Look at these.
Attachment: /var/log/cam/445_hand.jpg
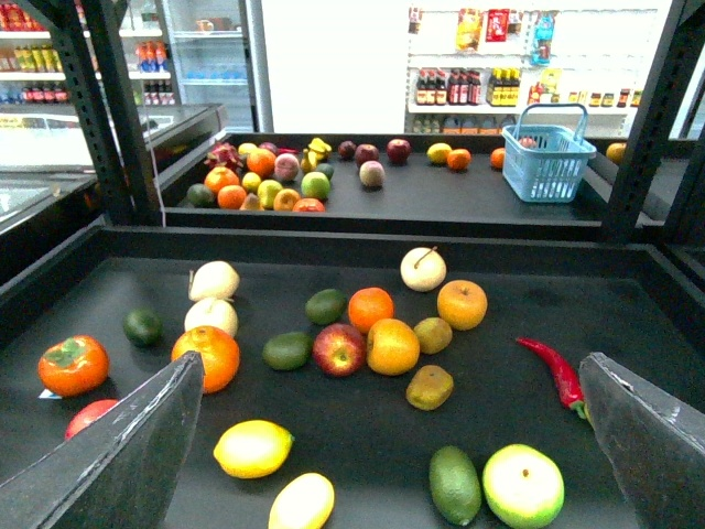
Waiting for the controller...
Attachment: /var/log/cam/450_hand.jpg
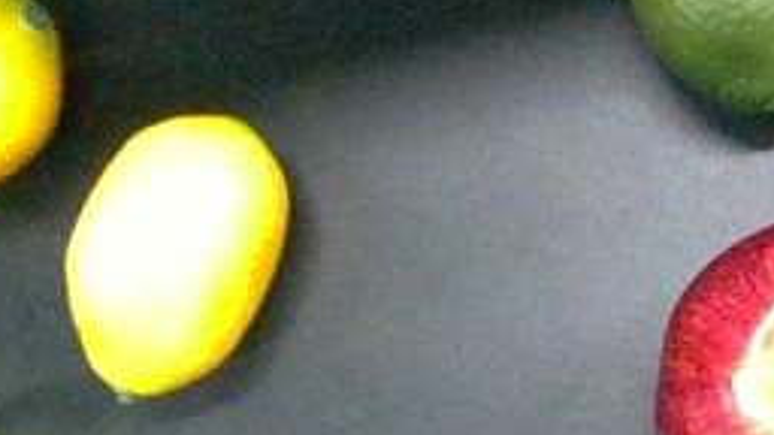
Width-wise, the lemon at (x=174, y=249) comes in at 57 mm.
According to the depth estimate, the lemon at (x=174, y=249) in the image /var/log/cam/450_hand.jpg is 327 mm from the camera.
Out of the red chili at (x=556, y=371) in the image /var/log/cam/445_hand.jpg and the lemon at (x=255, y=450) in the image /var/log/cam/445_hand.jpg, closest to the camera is the lemon.
